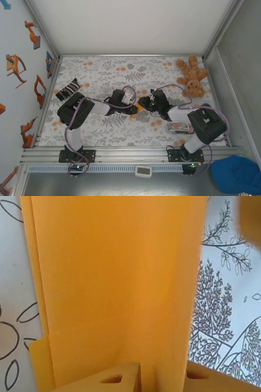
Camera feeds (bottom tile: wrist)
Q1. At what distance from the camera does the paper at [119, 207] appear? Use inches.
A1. I'd say 3.9 in.

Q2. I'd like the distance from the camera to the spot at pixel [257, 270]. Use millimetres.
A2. Looks like 167 mm.

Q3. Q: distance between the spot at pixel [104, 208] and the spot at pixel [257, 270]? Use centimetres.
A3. It's about 10.4 cm.

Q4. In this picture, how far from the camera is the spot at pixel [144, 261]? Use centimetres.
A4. 10.1 cm.

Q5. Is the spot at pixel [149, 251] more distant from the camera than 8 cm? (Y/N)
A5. Y

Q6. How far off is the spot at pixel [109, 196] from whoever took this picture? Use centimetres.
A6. 9.8 cm or so.

